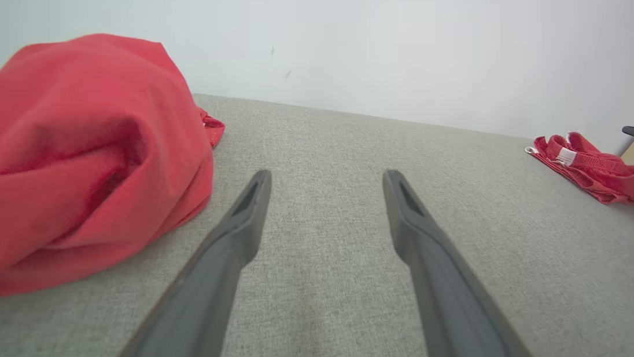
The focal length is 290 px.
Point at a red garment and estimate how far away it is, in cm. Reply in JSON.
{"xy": [85, 135], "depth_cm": 10.1}
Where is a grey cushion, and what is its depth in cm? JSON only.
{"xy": [582, 263], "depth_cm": 24.5}
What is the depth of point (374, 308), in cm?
16.2
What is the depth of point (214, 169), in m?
0.22
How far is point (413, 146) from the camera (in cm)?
34.9
